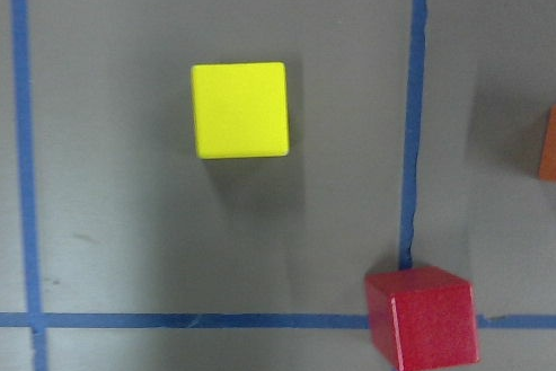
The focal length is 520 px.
the red block aperture needed: 64 millimeters
